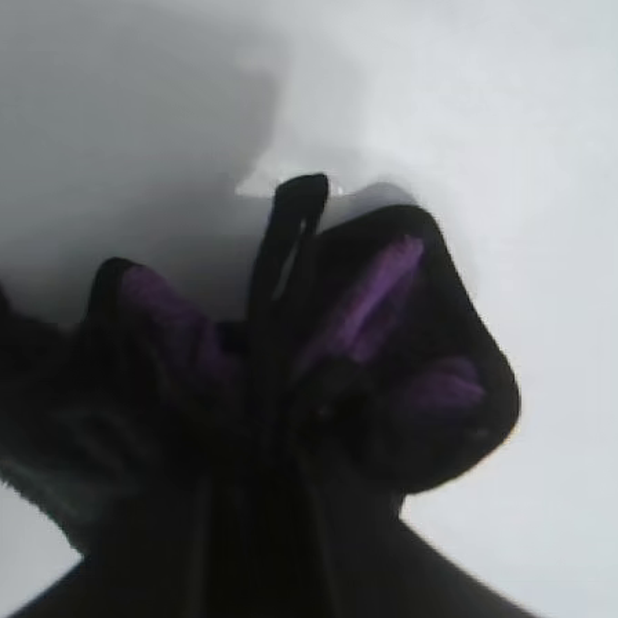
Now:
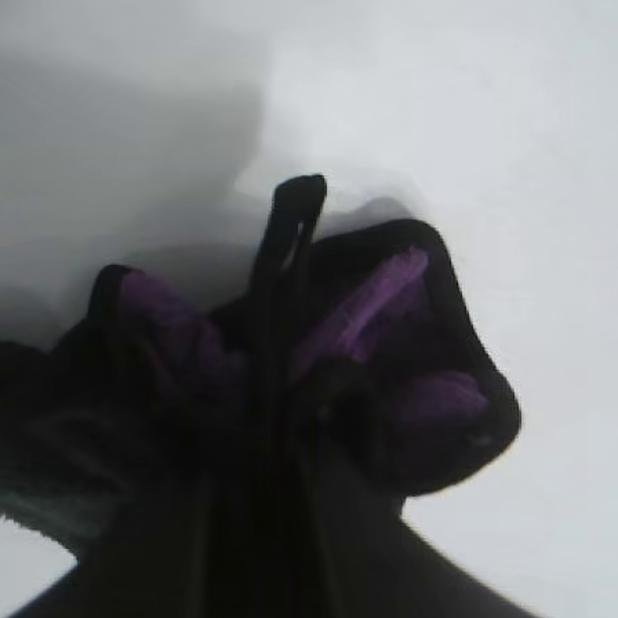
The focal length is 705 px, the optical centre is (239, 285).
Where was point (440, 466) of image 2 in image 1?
moved
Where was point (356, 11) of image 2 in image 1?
out of view
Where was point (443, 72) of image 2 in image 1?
out of view
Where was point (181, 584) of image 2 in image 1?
on the gripper
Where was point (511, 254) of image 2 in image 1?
out of view
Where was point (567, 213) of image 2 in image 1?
out of view
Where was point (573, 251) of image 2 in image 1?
out of view
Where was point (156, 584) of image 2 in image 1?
on the gripper
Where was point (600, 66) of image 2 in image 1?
out of view
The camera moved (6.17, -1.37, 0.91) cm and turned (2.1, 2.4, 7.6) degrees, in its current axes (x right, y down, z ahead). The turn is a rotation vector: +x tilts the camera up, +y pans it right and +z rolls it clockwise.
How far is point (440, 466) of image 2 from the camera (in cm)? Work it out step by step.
Same point in image 1: it moved, so can't triangulate
Estimated depth ≈ 12.8 cm
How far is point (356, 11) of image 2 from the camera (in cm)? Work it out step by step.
Same point in image 1: out of view, so can't triangulate
Estimated depth ≈ 14.1 cm
